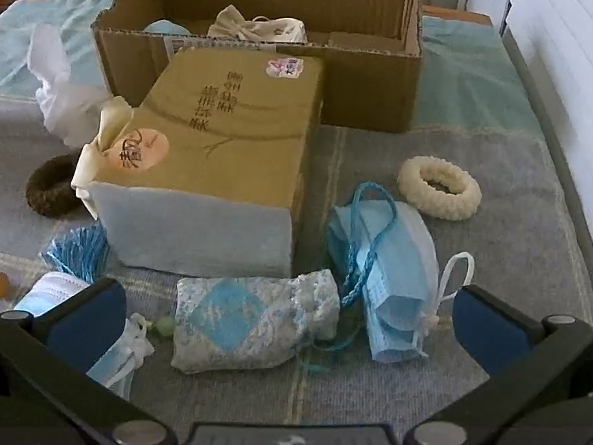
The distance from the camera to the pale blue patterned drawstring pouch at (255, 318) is 8.3 in.
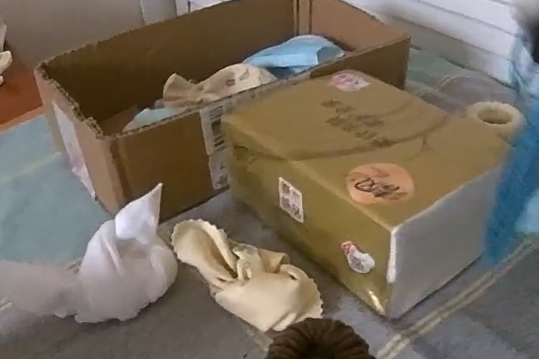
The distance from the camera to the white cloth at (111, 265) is 9.8 in.
